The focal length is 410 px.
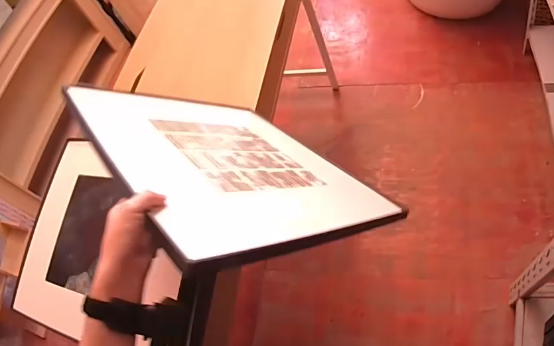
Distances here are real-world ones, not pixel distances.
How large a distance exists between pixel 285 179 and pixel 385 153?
3.608 ft

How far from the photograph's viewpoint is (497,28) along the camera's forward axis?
1.78 meters

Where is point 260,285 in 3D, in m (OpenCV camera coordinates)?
(-0.072, 0.450, 1.584)

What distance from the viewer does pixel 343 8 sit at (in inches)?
84.53

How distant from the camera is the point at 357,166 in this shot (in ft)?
5.49

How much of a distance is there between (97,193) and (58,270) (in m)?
0.21

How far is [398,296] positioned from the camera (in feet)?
4.46

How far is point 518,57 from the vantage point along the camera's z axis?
64.64 inches

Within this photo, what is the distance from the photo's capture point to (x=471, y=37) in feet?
5.86

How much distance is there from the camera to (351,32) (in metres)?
2.05

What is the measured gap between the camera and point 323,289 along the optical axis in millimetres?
1451

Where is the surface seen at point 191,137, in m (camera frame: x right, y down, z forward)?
(-0.149, -0.061, 0.698)

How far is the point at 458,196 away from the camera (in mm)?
1493

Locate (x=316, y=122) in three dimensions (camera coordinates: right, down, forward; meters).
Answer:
(0.180, -0.234, 1.874)
